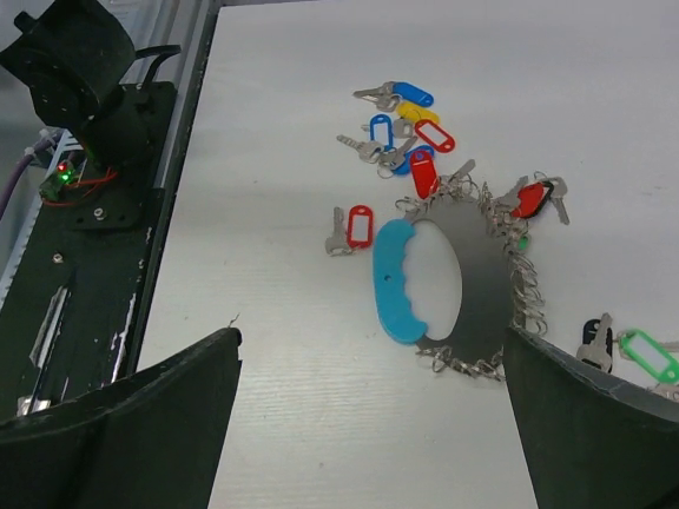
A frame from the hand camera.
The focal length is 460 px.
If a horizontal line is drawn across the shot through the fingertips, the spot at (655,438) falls below it.
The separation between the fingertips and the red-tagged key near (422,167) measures 322mm.
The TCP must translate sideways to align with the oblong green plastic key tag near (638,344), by 203mm to the right.
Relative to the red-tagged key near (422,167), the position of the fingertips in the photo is lower.
